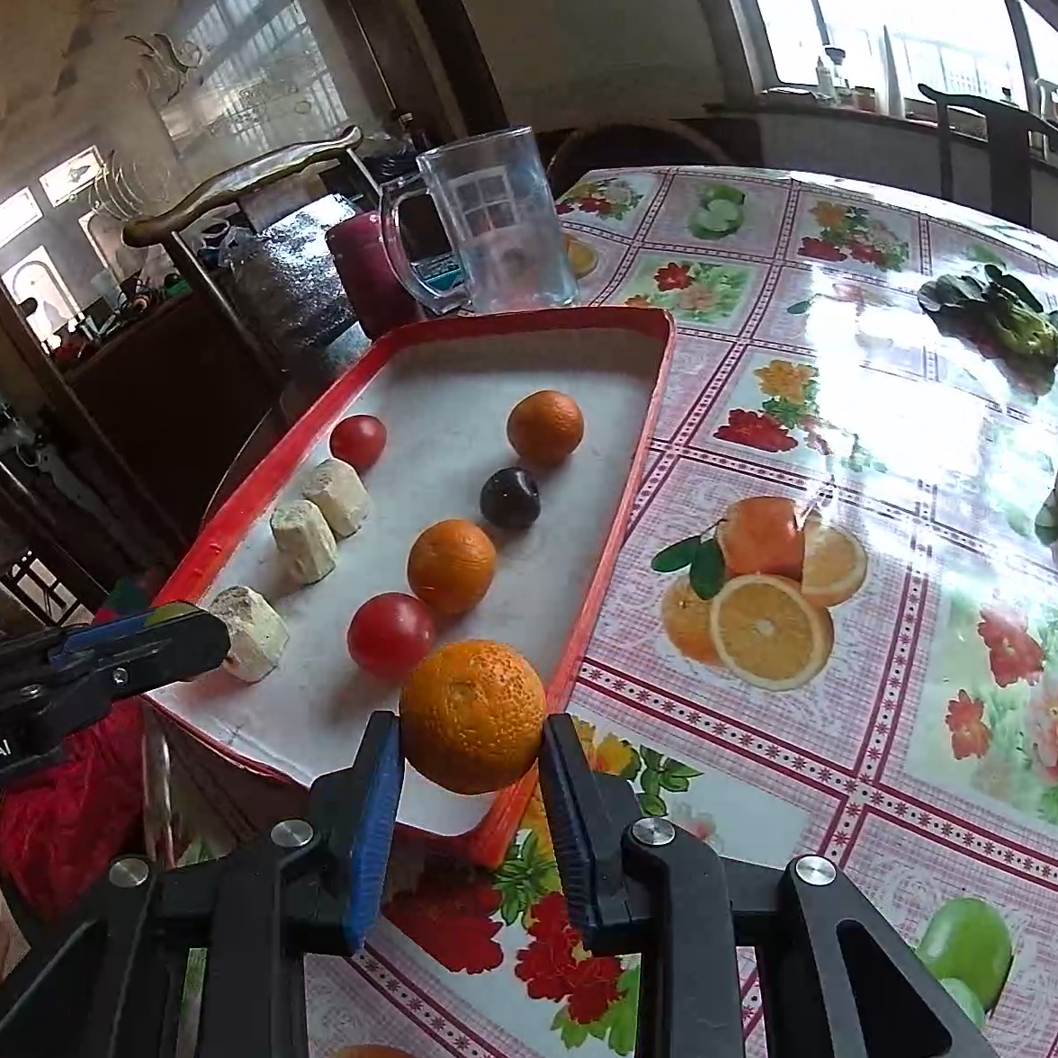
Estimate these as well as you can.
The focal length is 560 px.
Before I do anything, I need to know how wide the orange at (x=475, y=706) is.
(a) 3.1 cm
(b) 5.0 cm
a

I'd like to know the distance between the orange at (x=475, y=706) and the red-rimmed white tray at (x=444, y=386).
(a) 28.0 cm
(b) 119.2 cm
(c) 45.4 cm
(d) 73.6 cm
a

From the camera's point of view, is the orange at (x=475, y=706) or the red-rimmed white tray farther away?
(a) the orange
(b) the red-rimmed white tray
b

